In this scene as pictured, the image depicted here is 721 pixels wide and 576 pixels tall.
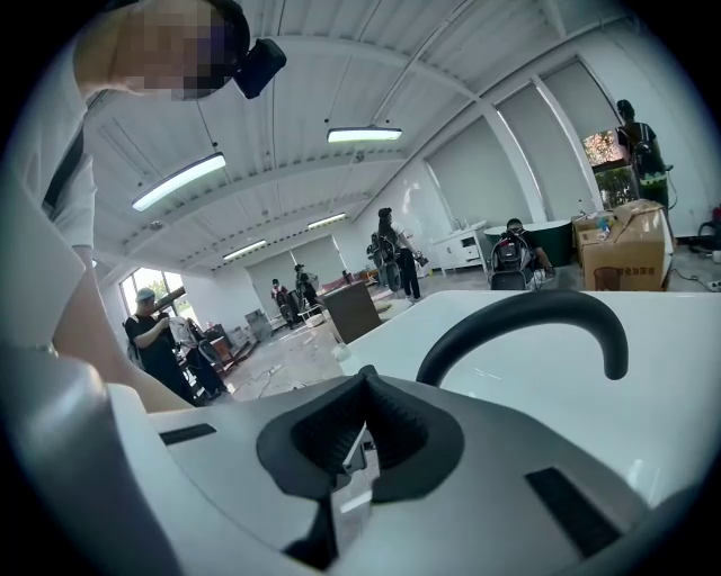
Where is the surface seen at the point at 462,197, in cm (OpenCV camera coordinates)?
(293.4, -270.2, 415.8)

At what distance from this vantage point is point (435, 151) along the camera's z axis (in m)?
4.100

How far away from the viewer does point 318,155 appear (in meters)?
3.475

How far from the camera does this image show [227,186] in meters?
2.902

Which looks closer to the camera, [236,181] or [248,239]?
[236,181]

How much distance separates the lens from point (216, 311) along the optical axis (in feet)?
18.827

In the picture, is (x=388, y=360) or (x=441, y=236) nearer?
(x=388, y=360)

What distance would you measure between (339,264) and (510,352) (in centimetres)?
649.9

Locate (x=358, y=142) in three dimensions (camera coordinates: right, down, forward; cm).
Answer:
(-5.5, -370.4, 346.5)

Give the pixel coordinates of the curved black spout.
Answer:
(530, 321)

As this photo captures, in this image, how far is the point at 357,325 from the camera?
251.3 centimetres

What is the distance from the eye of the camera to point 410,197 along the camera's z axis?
5606 mm

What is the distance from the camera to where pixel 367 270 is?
7.076 meters

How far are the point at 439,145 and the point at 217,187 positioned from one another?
590.6 centimetres

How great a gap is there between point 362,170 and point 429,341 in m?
5.683

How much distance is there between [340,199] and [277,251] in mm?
3239

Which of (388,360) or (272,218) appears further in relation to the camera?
(272,218)

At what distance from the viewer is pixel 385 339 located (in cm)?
108.5
